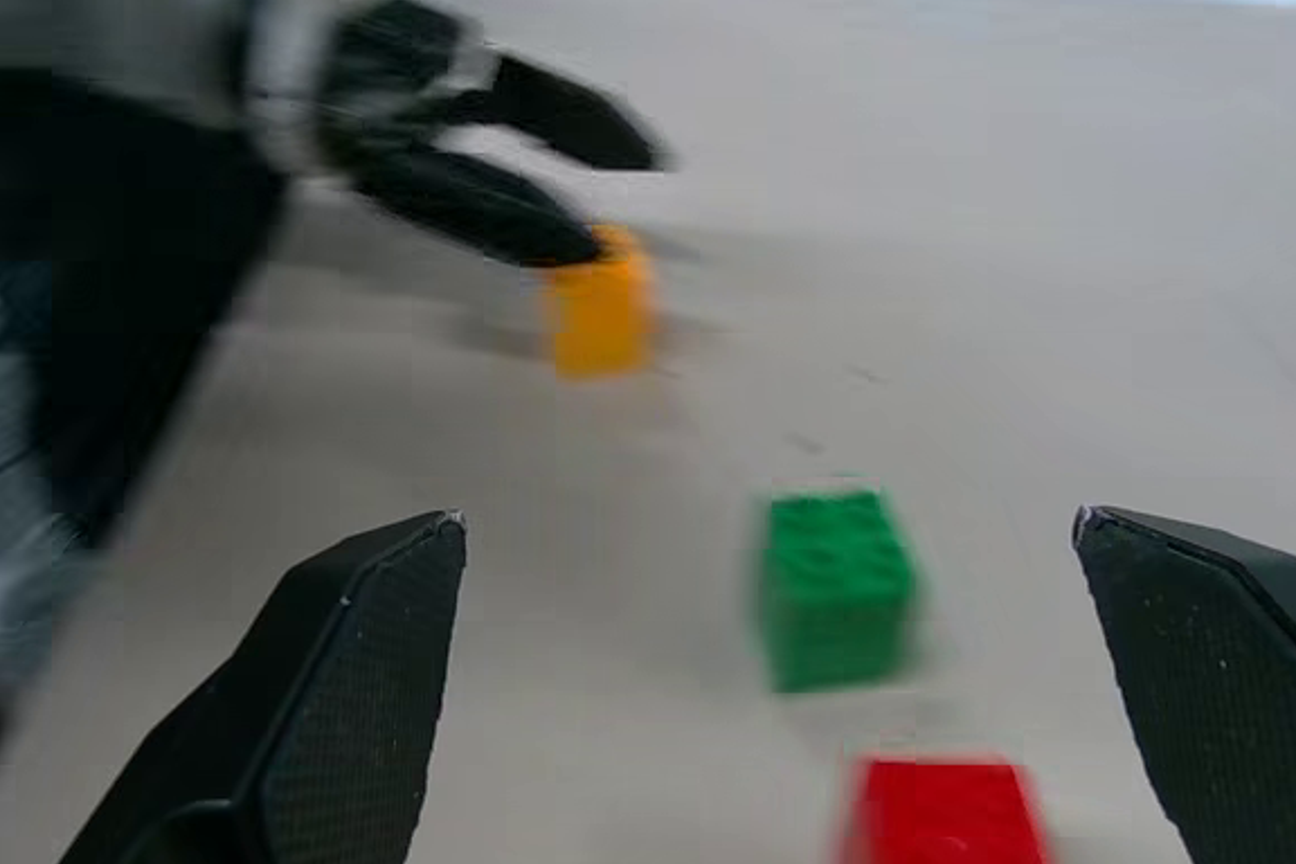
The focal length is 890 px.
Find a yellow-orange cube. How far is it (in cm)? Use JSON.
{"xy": [617, 349], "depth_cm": 25.2}
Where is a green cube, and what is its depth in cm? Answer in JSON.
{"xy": [838, 570], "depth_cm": 16.5}
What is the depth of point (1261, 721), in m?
0.070
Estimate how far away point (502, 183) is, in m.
0.243
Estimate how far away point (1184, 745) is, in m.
0.080
